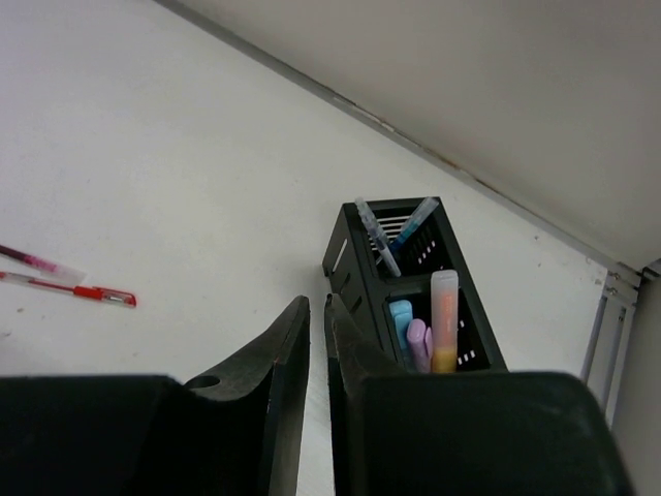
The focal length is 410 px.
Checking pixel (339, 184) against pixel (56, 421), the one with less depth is pixel (56, 421).
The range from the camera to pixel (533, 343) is 19.9 in.
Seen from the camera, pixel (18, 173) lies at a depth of 19.5 in.
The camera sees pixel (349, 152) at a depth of 23.9 in.
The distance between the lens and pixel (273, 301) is 18.7 in.
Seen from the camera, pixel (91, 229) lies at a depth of 18.7 in.
